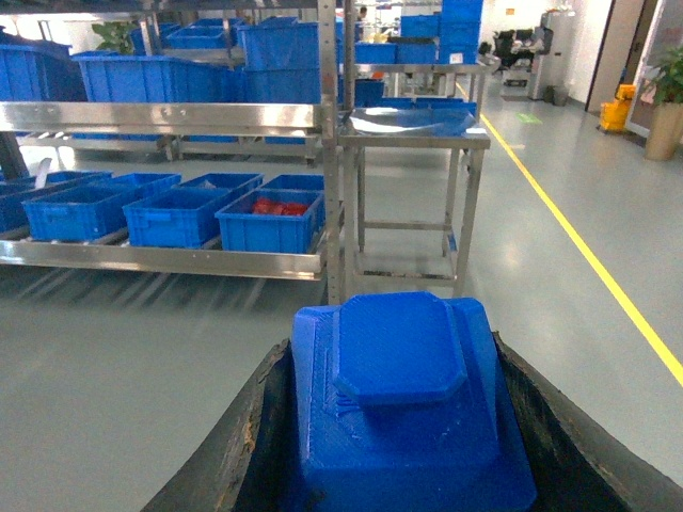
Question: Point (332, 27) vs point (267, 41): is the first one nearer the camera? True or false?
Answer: True

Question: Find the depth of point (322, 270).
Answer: Approximately 1.69 m

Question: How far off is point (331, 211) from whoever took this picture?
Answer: Approximately 1.68 m

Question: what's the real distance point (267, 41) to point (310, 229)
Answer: Approximately 0.80 m

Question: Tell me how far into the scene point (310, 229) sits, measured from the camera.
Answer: Approximately 1.69 m

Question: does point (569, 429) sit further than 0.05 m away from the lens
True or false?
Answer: True

